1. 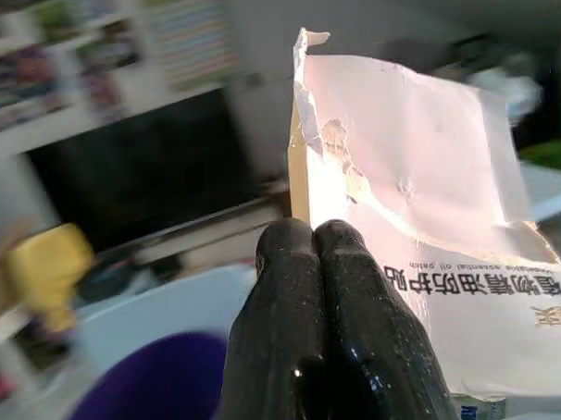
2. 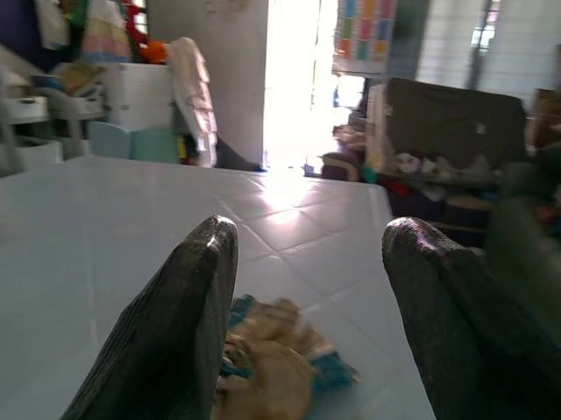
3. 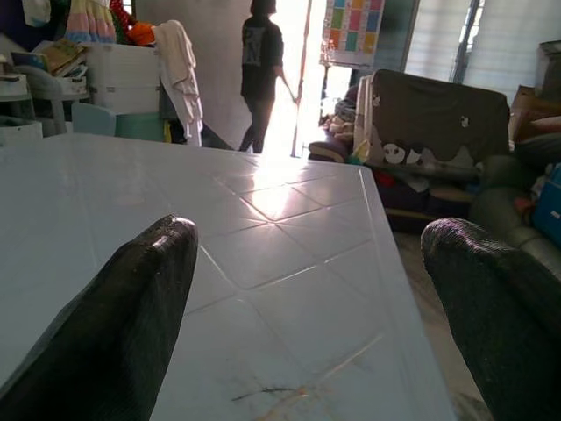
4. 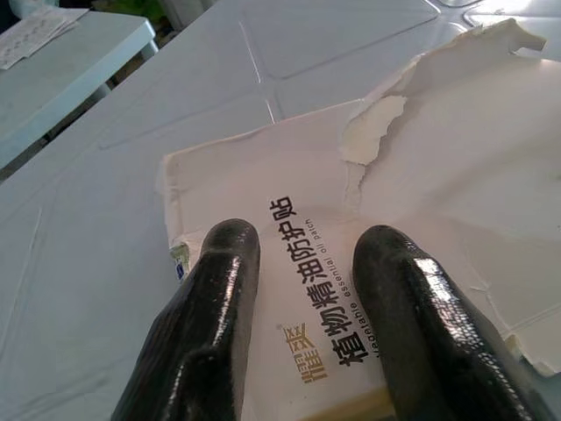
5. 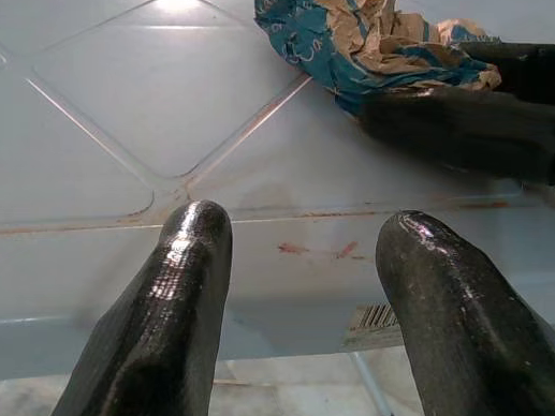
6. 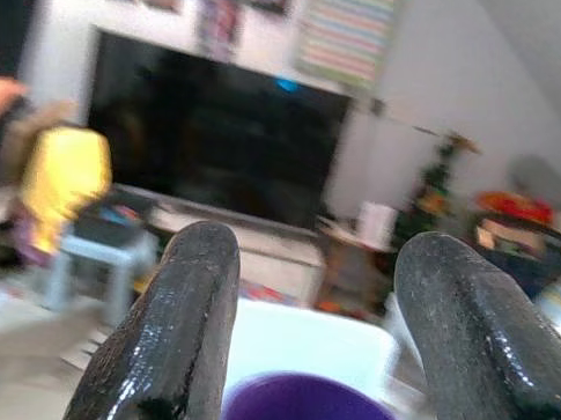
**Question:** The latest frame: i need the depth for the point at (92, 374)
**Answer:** Somewhere near 0.063 m.

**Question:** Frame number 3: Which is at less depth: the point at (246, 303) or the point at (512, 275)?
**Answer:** The point at (512, 275) is closest.

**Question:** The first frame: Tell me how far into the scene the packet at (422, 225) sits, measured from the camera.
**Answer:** Roughly 0.137 m from the viewpoint.

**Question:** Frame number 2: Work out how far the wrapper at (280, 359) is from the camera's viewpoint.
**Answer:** Close to 0.236 m.

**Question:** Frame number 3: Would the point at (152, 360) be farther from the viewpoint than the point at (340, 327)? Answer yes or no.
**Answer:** no

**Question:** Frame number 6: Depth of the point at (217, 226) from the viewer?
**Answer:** Roughly 0.099 m from the viewpoint.

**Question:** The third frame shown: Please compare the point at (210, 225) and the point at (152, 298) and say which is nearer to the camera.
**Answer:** The point at (152, 298) is nearer.

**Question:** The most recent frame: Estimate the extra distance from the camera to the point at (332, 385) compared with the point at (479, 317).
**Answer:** The point at (332, 385) is farther by 0.704 m.

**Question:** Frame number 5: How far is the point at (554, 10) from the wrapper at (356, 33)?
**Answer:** That's roughly 0.166 m.

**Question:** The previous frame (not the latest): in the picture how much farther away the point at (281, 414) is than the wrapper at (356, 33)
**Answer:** Close to 0.669 m.

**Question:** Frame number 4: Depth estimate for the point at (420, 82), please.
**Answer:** Roughly 0.131 m from the viewpoint.

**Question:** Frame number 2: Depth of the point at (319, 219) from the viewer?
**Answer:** Close to 0.583 m.

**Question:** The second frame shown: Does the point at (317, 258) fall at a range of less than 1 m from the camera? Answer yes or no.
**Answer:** yes

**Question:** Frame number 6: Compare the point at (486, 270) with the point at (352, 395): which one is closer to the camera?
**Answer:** Should be the point at (486, 270).

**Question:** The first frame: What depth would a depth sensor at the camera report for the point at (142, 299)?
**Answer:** Estimated at 0.811 m.

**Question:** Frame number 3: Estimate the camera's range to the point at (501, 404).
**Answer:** Estimated at 0.072 m.

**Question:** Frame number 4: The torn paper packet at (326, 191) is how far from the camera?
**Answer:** Maybe 0.131 m.

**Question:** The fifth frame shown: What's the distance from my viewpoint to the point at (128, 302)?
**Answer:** 0.066 m, roughly.

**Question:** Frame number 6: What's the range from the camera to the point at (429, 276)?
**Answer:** Approximately 0.086 m.

